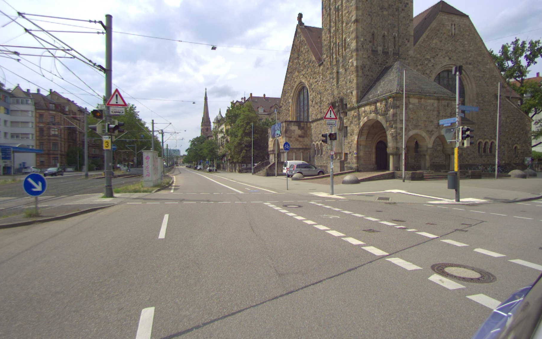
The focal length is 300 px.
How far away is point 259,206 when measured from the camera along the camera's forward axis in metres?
10.8

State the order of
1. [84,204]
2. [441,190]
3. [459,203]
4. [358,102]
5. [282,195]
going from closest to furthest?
1. [84,204]
2. [459,203]
3. [282,195]
4. [441,190]
5. [358,102]

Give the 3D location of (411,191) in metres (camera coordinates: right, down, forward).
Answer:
(7.47, 1.14, 15.88)

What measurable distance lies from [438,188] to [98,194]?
57.5 ft

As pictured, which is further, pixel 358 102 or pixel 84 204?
pixel 358 102

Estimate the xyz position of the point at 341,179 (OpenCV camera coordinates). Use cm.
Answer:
(592, 76, 2504)

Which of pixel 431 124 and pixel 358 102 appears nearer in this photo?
pixel 431 124

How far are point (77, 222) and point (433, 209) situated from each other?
1101cm

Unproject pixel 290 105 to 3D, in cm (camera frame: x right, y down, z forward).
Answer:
(302, -958, 4562)

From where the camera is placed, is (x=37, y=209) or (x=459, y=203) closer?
(x=37, y=209)

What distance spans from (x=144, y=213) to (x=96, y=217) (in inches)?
49.2

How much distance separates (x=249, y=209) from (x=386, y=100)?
19.6 m

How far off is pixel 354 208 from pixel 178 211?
5.94 metres

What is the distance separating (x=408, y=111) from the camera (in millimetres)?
24114

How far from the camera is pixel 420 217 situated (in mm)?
8466

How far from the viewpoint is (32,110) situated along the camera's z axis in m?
73.4

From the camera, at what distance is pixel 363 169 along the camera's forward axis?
29.1 metres

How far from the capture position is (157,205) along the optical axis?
1042 cm

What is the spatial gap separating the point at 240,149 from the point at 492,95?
35985 millimetres

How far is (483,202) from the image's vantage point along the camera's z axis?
12.6 m

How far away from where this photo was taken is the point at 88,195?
518 inches

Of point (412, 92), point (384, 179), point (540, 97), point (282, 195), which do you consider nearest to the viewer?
point (282, 195)

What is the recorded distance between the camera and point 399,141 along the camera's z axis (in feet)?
78.6
